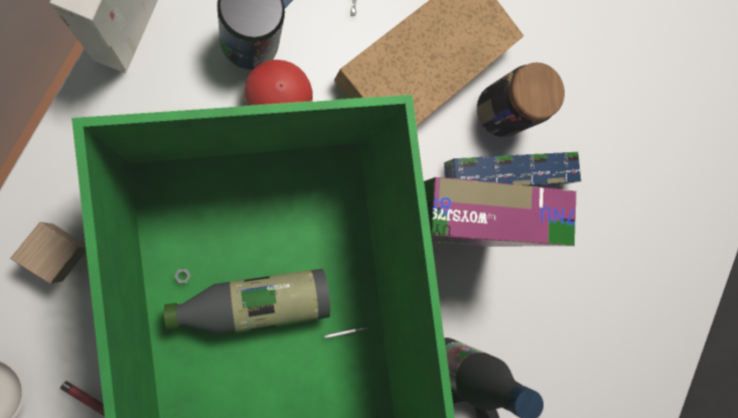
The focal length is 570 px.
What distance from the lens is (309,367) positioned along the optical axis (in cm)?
72.4

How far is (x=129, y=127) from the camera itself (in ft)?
1.658

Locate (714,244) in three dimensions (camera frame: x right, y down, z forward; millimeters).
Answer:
(538, 55, 877)

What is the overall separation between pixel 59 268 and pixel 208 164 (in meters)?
0.202

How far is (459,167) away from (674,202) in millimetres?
370

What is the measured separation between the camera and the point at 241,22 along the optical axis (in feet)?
2.057

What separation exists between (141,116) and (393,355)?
0.407 meters

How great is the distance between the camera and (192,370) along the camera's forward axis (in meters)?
0.693

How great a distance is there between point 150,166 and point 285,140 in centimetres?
17.3

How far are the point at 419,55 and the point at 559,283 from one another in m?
0.377

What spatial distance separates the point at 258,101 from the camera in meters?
0.670

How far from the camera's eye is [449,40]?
0.745 m

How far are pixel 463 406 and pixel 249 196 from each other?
40.0 centimetres

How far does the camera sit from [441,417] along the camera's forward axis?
0.550 metres

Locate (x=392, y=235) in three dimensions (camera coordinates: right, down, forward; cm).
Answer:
(2.6, 3.0, 64.9)

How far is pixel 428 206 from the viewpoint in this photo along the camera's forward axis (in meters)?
0.573

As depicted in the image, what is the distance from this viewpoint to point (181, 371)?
0.690 metres

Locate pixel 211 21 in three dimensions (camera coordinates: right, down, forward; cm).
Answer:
(-19.9, -23.8, 72.9)
